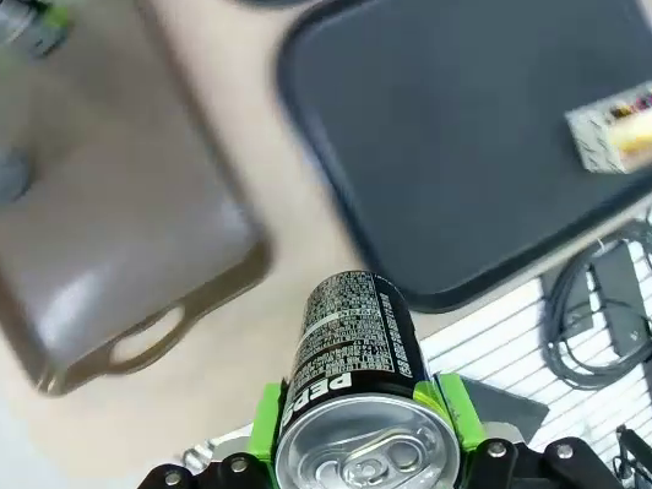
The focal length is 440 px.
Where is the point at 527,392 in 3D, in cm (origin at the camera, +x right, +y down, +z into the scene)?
(26.8, 19.5, 52.6)

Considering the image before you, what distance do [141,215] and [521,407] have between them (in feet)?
1.660

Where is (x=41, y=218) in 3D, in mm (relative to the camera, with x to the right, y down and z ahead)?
(-263, -27, 353)

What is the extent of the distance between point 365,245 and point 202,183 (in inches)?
5.46

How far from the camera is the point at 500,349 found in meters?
0.518

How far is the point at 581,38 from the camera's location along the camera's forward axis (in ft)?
1.025

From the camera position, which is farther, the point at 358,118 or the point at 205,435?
the point at 205,435

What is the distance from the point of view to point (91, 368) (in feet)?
1.195

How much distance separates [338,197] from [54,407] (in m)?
0.366

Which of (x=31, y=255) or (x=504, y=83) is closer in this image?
(x=504, y=83)

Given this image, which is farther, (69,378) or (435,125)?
(69,378)

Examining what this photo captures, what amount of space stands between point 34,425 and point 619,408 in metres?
0.783

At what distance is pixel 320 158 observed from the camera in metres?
0.338

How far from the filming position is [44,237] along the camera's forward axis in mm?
355

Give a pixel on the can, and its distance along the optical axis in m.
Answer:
(353, 337), 0.142 m

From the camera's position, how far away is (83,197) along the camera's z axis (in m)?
0.348

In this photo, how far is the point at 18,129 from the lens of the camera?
0.339 meters

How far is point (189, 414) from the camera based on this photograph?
15.01 inches
